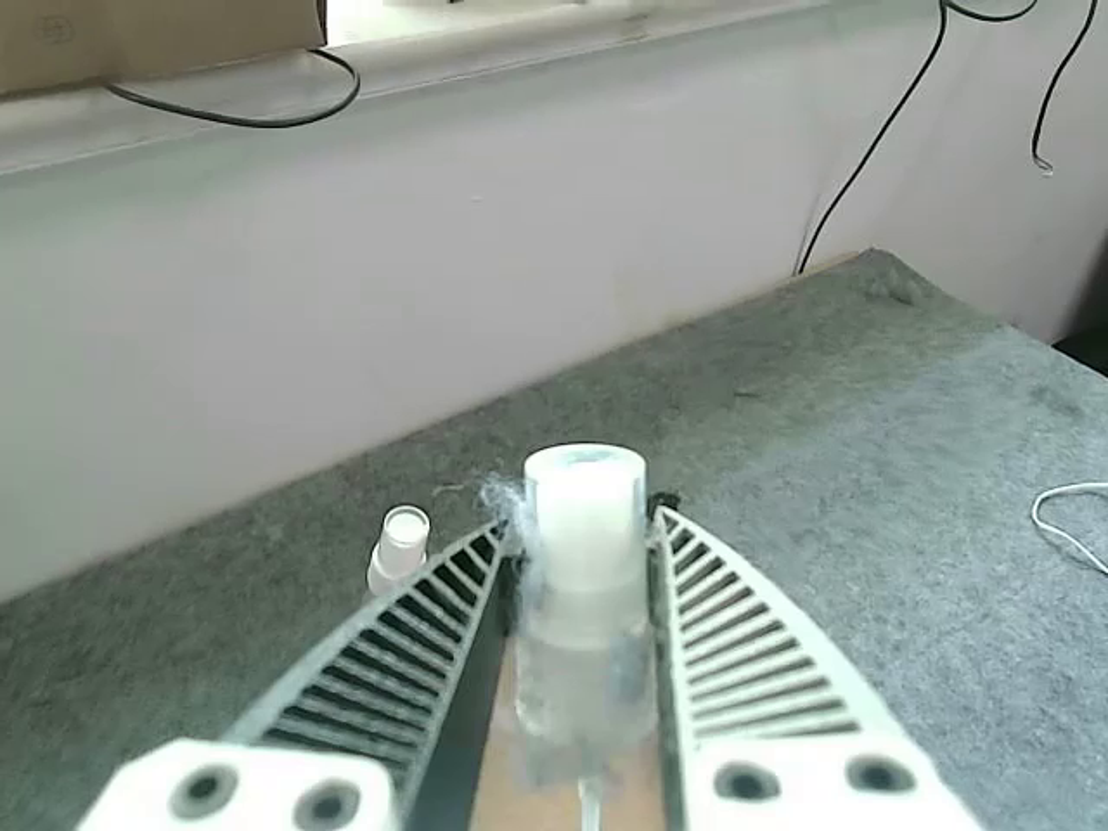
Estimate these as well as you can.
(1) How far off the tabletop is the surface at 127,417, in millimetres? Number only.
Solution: 90
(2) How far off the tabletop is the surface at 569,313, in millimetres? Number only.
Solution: 48
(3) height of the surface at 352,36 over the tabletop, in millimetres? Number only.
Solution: 264
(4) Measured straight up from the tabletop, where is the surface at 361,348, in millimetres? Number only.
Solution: 82
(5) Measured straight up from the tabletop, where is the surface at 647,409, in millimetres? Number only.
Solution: 0
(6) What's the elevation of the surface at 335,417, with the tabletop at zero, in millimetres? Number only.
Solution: 38
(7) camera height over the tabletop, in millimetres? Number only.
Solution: 373
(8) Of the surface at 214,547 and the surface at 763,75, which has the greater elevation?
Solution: surface at 763,75
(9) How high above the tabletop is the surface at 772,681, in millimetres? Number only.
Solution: 287
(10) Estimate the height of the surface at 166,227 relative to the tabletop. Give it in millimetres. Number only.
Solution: 188
